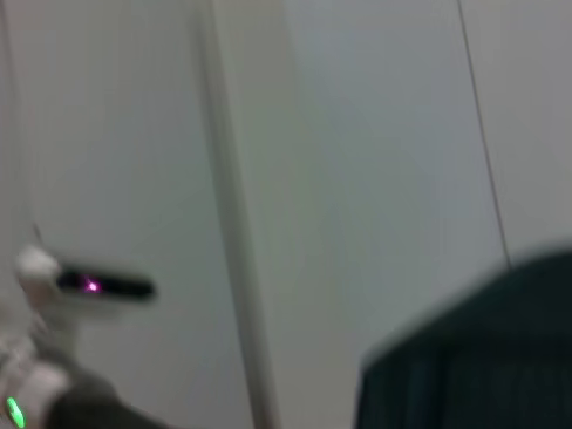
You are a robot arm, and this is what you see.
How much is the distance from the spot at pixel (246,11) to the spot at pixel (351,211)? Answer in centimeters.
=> Somewhere around 36.3 centimeters.
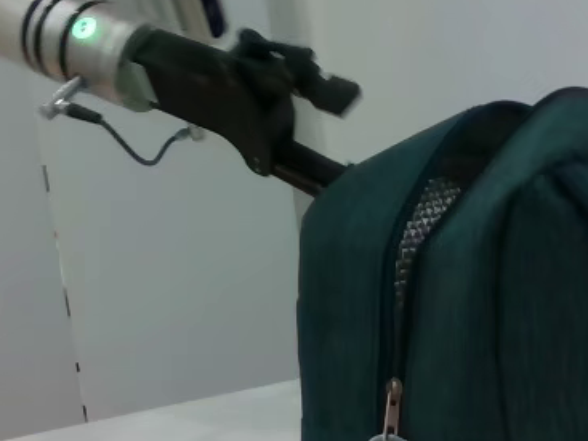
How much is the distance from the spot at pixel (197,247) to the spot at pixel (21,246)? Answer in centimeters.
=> Somewhere around 22.6 centimeters.
